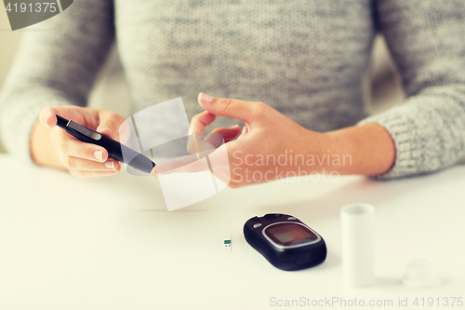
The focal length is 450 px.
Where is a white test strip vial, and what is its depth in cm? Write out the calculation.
Position in the image: (357, 244)
Edges: (356, 203), (358, 286)
Span in pixels = √((358 - 356)² + (286 - 203)²) = 83 px
Actual span ≈ 5.9 cm
Depth = focal length · actual span / span in pixels = 450 · 5.9 / 83 = 32.0 cm
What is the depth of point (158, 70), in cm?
63.6
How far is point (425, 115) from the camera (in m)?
0.527
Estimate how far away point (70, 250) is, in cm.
40.1
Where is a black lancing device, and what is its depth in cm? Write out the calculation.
Position in the image: (108, 145)
Edges: (57, 118), (152, 168)
Span in pixels = √((152 - 57)² + (168 - 118)²) = 107 px
Actual span ≈ 10.3 cm
Depth = focal length · actual span / span in pixels = 450 · 10.3 / 107 = 43.3 cm
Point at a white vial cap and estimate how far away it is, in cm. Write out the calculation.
Position in the image: (420, 274)
Edges: (406, 272), (440, 278)
Span in pixels = √((440 - 406)² + (278 - 272)²) = 35 px
Actual span ≈ 2.5 cm
Depth = focal length · actual span / span in pixels = 450 · 2.5 / 35 = 32.1 cm
